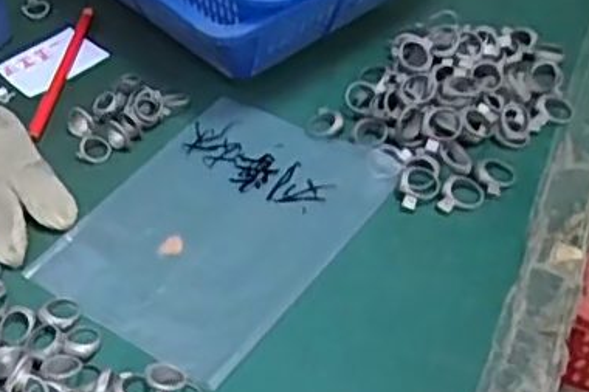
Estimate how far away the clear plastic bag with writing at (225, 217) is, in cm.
53.6
